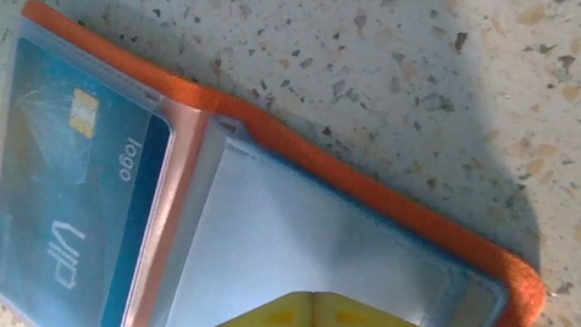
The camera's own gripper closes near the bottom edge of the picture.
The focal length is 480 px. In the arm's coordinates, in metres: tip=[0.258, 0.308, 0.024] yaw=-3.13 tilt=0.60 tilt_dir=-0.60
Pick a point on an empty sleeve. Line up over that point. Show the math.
Empty sleeve: pixel (306, 245)
Going straight down, the gripper lands at: (349, 287)
Gap right in the image ≈ -0.004 m
Gap up in the image ≈ 0.012 m
Image right, in the arm's axes = (cos(yaw), sin(yaw)) = (cos(-3.13), sin(-3.13)) = (-1.000, -0.012)
Image up, in the arm's axes = (-sin(yaw), cos(yaw)) = (0.012, -1.000)
Move = gap right * image right + gap up * image up = -0.004 * (-1.000, -0.012) + 0.012 * (0.012, -1.000) = (0.004, -0.012) m
Target = tip + move = (0.258, 0.308) + (0.004, -0.012) = (0.262, 0.296) m
Length of the move = sqrt(0.004^2 + (-0.012)^2) = 0.013 m
Lined up to begin with (within 0.02 m)? 0.013 < 0.02, so yes
